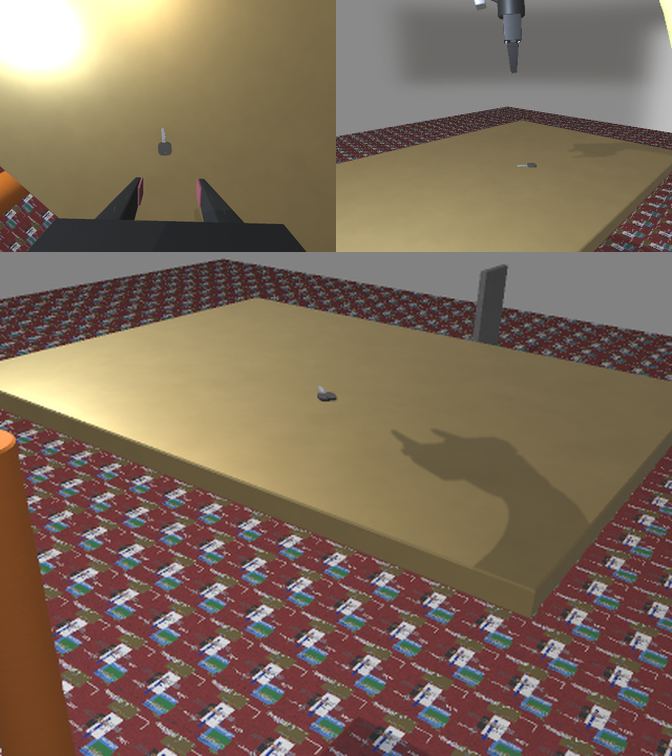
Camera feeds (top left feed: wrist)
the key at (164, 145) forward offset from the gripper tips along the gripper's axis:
24.6 centimeters.
